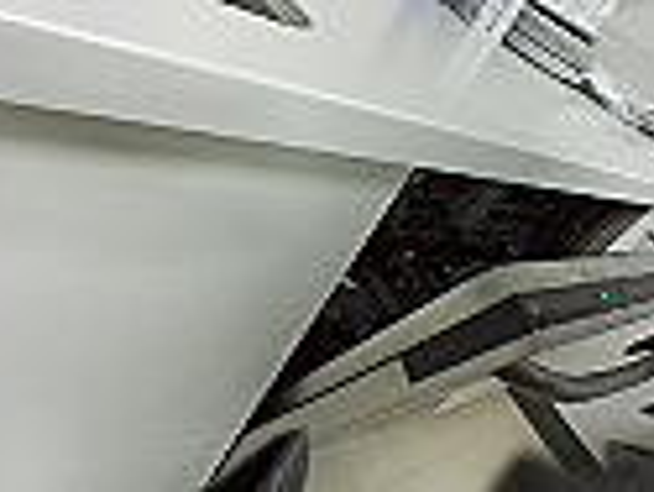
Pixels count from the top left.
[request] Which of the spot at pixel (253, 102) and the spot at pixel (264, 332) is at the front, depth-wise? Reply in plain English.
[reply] The spot at pixel (253, 102) is closer.
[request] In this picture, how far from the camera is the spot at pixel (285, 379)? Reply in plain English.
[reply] 26.2 in or so.
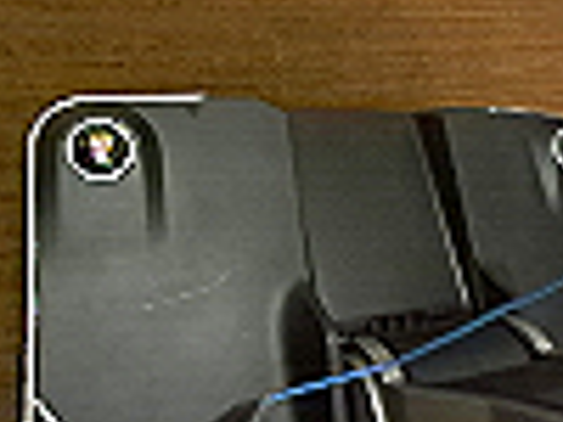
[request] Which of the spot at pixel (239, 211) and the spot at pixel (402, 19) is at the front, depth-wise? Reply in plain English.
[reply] The spot at pixel (239, 211) is closer.
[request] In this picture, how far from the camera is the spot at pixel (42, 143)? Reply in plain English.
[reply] 17.4 in or so.
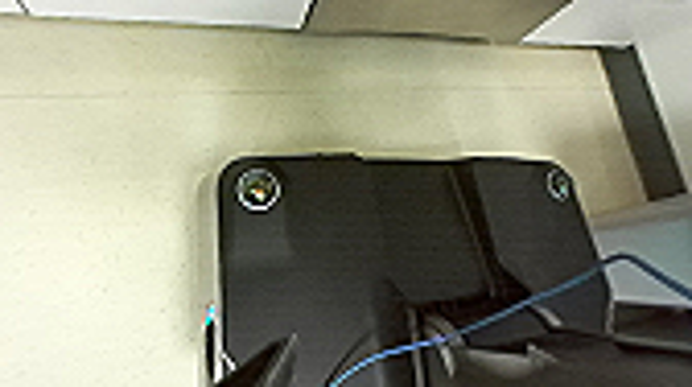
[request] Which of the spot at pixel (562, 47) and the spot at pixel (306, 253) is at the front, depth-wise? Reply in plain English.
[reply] The spot at pixel (306, 253) is closer.
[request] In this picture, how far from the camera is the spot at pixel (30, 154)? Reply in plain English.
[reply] 26.4 in or so.
